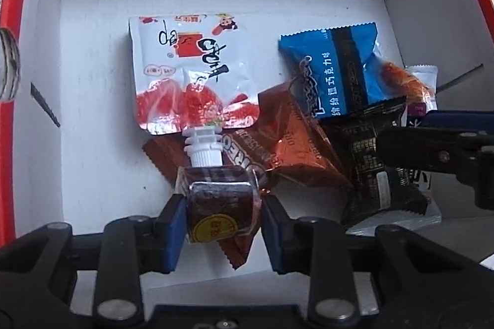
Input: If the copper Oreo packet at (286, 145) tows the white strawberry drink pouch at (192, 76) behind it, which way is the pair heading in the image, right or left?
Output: right
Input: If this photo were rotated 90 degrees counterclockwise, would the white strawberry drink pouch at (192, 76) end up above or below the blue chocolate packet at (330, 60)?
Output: below
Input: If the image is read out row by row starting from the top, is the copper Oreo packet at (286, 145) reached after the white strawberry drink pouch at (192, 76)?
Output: yes
